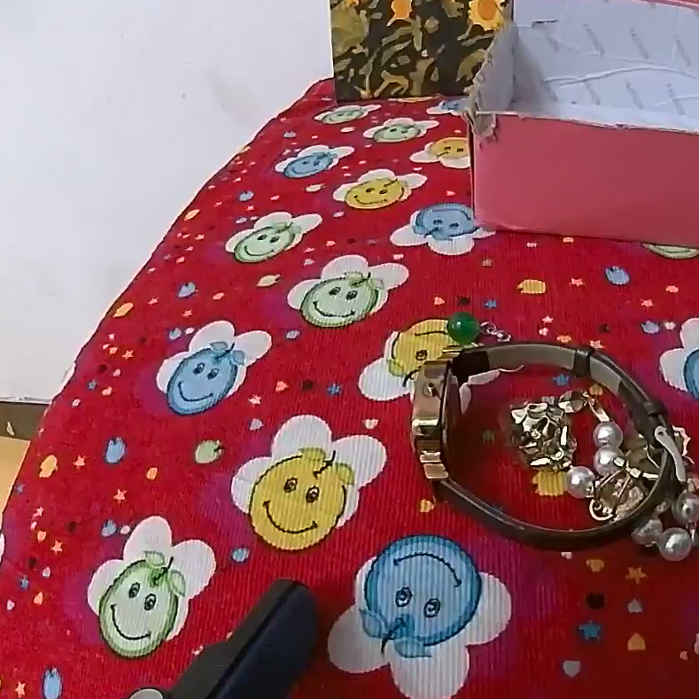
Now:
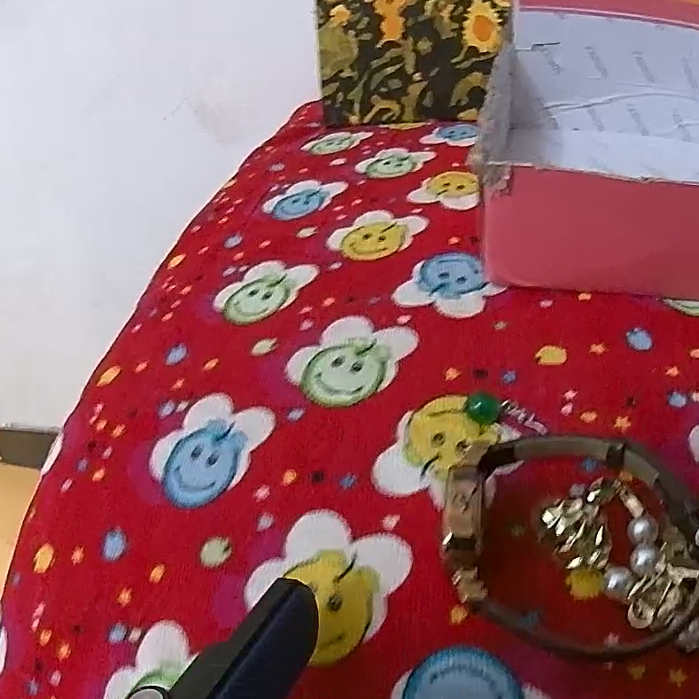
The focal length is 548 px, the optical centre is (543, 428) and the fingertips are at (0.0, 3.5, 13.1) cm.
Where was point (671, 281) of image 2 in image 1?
[652, 228]
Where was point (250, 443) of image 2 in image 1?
[247, 360]
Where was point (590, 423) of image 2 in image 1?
[564, 343]
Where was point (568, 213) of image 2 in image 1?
[552, 159]
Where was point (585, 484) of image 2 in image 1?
[555, 396]
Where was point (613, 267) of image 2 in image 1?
[596, 214]
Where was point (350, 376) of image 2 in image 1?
[344, 303]
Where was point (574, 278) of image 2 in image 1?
[559, 223]
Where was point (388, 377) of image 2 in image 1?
[379, 304]
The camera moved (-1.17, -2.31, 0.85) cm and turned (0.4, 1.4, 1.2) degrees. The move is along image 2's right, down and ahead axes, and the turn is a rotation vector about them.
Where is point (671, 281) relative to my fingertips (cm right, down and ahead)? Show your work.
Same point in image 1: (652, 228)
Lens distortion: too large to triangulate
Depth ≈ 18.6 cm
Right of the camera ≈ 4.6 cm
Down from the camera ≈ -5.2 cm
Offset = (right, down, depth) − fingertips = (4.6, -5.2, 18.6) − (0.0, 3.5, 13.1) = (4.6, -8.7, 5.5) cm
If I closed now, would that point be between the fingertips? no
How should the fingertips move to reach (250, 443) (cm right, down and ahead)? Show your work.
Same point in image 1: (247, 360)
Lens distortion: too large to triangulate
Depth ≈ 14.6 cm
Right of the camera ≈ -8.7 cm
Down from the camera ≈ 0.4 cm
Offset = (right, down, depth) − fingertips = (-8.7, 0.4, 14.6) − (0.0, 3.5, 13.1) = (-8.7, -3.1, 1.5) cm
If I closed now, would that point be between the fingertips? no
